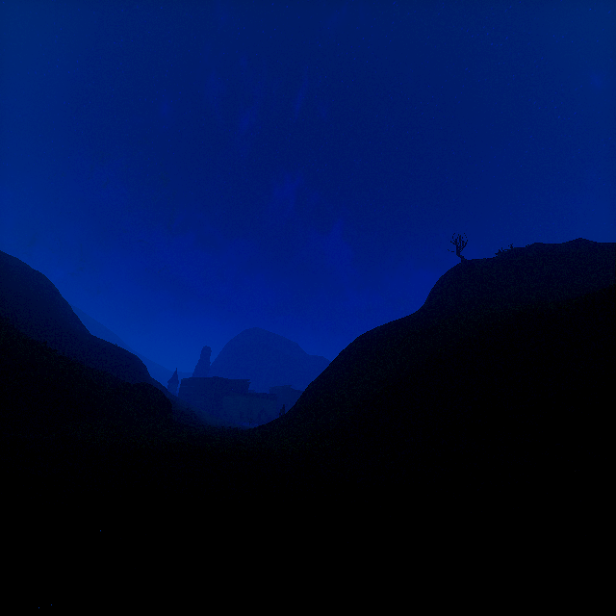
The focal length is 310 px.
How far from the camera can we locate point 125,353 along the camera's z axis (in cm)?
4684

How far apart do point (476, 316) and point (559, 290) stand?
34.2ft

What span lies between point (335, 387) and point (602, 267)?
2606cm

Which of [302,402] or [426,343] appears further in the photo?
[302,402]

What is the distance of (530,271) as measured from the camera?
30.0 metres

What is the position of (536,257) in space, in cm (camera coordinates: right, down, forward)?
(2340, -517, 3153)

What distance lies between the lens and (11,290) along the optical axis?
39875mm

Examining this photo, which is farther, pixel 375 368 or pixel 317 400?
pixel 317 400

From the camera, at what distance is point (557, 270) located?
29.1m

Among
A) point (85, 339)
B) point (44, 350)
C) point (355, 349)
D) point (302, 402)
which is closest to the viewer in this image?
point (44, 350)

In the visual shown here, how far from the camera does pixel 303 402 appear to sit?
26.7 m

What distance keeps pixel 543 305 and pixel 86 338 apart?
52003 millimetres

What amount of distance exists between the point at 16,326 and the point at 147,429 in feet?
84.3

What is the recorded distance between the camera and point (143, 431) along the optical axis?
1731 cm

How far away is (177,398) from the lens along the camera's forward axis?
62.2 meters

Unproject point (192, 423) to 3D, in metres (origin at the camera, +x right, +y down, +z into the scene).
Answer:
(-14.36, 14.24, 38.12)

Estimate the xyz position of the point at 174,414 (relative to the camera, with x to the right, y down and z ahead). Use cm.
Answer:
(-1551, 1238, 3584)

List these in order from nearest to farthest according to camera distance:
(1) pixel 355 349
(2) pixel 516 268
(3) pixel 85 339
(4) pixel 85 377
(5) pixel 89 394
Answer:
(5) pixel 89 394 < (4) pixel 85 377 < (1) pixel 355 349 < (2) pixel 516 268 < (3) pixel 85 339

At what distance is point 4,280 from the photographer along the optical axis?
137ft

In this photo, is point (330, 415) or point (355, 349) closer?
point (330, 415)

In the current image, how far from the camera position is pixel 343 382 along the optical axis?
25.0m

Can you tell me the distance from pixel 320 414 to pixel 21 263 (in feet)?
197

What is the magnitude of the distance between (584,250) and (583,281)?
782cm
